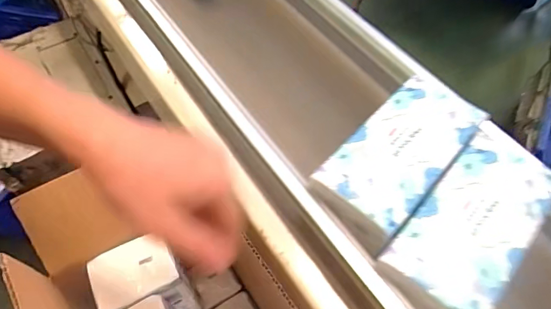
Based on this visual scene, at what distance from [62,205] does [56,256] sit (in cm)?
5.4

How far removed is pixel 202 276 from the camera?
618 millimetres

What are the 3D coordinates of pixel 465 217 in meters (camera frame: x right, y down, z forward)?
(0.159, 0.053, 0.347)

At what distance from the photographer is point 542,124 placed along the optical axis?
1.15m

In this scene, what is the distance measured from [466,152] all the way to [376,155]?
3.36 inches

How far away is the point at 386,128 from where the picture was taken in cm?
39.6

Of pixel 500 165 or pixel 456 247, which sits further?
pixel 500 165

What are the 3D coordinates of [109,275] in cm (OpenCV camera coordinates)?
(-17.9, 13.1, 44.9)

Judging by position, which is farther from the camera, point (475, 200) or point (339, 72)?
point (339, 72)

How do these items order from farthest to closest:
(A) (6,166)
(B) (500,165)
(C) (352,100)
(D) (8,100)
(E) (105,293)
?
1. (A) (6,166)
2. (C) (352,100)
3. (E) (105,293)
4. (B) (500,165)
5. (D) (8,100)

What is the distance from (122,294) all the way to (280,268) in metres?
0.17

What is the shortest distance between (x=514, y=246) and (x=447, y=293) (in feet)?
0.24

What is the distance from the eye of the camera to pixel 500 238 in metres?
0.34

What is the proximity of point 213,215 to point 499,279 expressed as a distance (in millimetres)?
229

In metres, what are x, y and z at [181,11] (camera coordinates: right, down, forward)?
(-0.134, -0.206, 0.596)

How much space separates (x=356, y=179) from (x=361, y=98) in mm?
163

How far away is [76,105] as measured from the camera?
252 millimetres

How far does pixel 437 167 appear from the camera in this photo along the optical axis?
0.38m

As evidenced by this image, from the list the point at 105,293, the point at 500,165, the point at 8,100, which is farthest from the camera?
the point at 105,293

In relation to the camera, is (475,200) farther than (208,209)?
Yes

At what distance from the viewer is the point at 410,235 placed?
34.5 cm

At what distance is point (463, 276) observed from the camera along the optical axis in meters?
0.32

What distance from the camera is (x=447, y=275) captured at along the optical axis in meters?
0.32
